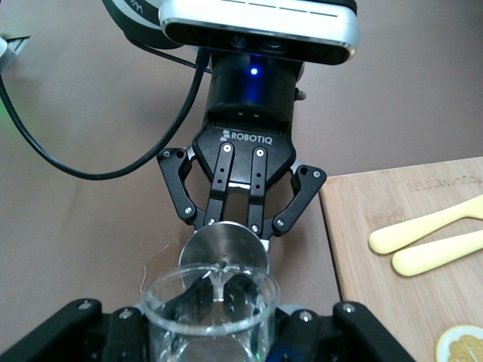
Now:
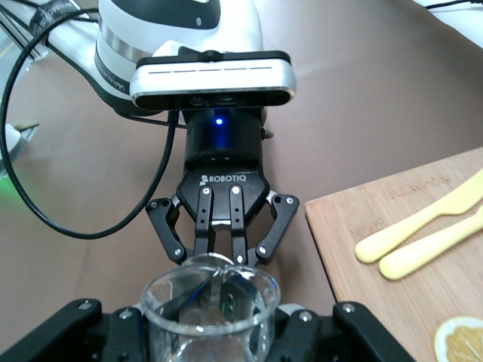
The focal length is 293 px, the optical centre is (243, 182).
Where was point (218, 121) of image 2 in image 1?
[253, 71]
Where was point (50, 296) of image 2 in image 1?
[34, 231]
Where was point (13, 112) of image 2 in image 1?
[1, 18]
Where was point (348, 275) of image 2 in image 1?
[357, 263]
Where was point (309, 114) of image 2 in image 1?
[338, 80]
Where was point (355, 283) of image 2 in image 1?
[363, 272]
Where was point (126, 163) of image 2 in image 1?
[127, 99]
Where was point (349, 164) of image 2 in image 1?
[373, 144]
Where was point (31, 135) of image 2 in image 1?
[20, 48]
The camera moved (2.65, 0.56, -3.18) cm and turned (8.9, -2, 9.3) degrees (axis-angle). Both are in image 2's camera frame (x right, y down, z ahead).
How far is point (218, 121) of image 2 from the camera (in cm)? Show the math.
In image 1: (253, 71)
Lens distortion: small
With the camera's turn undone = (253, 71) rotated by (-8.9, 2, -9.3) degrees = (249, 119)
Shift in x = 249 - 218 = 31 px
Pixels from centre = 249 - 243 = 6 px
Depth = (focal length · move right - pixels from centre · move ahead) / shift = (293 · 2.65 - 6 · (-3.18)) / 31 = (776.45 - (-19.08)) / 31 = 795.53 / 31 = 25.7 cm
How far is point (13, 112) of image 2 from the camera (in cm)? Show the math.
In image 1: (1, 18)
Lens distortion: small
With the camera's turn undone = (1, 18) rotated by (-8.9, 2, -9.3) degrees = (14, 113)
Shift in x = 14 - 13 = 1 px, too small to triangulate
Depth by eye ≈ 88.4 cm
